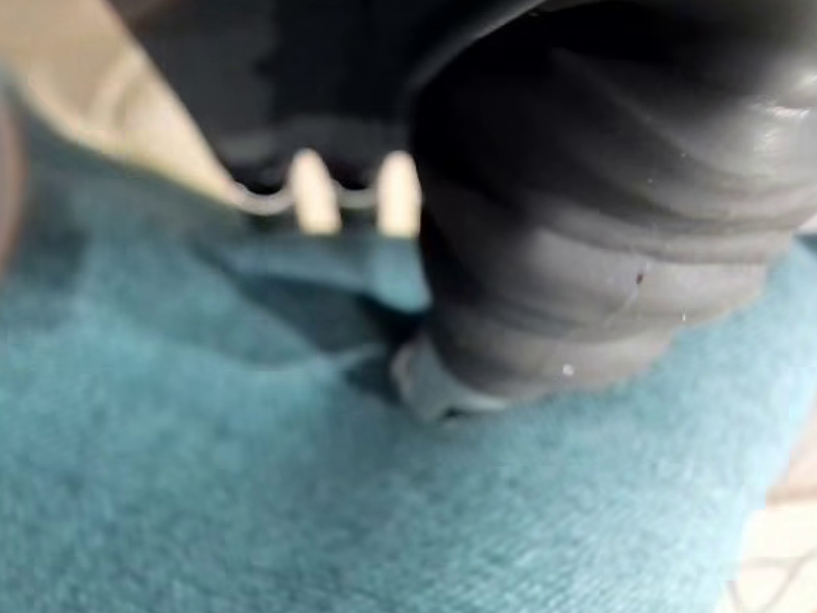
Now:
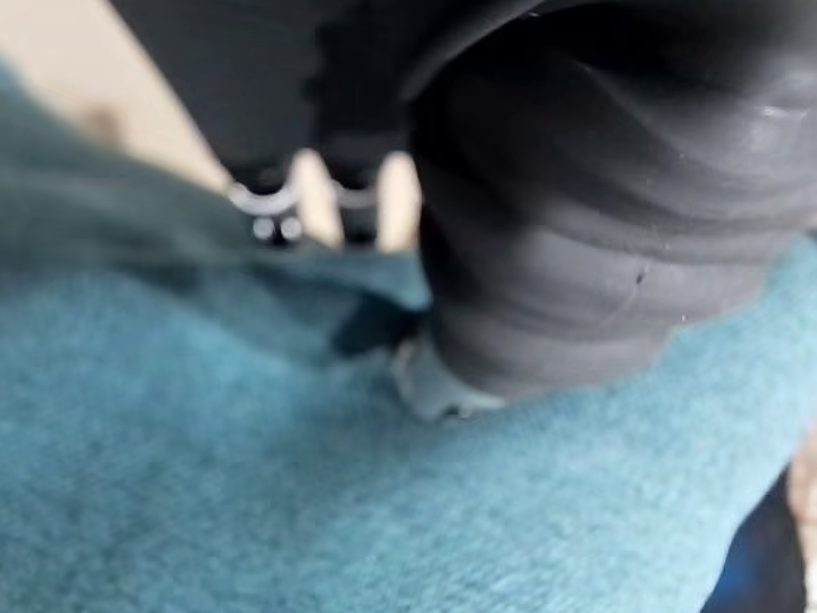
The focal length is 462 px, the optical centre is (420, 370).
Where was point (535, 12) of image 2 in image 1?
on the gripper
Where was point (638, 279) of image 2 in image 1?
on the gripper
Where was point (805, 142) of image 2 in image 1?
on the gripper
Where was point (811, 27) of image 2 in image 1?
on the gripper
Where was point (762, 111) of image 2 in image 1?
on the gripper
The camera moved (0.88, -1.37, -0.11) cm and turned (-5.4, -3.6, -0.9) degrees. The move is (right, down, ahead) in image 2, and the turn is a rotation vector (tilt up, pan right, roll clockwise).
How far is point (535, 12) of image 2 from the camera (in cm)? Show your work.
Same point in image 1: it moves with the camera, so can't triangulate
Depth ≈ 4.6 cm
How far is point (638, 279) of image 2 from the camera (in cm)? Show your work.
Same point in image 1: it moves with the camera, so can't triangulate
Depth ≈ 5.5 cm
